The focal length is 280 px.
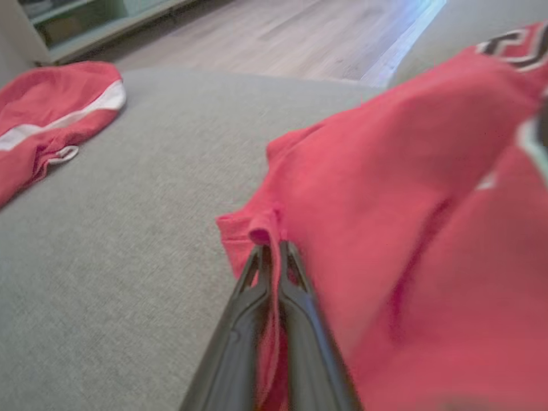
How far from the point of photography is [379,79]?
41.61 inches

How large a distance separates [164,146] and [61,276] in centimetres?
12.4

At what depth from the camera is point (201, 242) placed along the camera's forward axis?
0.513 ft

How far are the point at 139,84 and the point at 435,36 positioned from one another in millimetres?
413

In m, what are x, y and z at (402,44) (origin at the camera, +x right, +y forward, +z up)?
(0.545, 1.238, 0.679)

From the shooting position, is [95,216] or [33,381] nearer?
[33,381]

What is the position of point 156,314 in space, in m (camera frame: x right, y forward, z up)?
(-0.057, 0.131, -0.053)

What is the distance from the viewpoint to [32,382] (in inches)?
4.76

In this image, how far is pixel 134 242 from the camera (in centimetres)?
16.5

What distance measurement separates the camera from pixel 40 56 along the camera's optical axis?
1481 millimetres

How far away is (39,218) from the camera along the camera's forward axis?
0.202 m

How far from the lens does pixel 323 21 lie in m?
1.618

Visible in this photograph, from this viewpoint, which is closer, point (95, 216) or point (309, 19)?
point (95, 216)

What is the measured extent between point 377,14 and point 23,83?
1.728m

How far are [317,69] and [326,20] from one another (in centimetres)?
64.0

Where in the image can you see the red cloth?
(418, 200)

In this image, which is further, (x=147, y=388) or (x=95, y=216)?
(x=95, y=216)

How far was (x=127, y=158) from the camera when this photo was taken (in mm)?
234
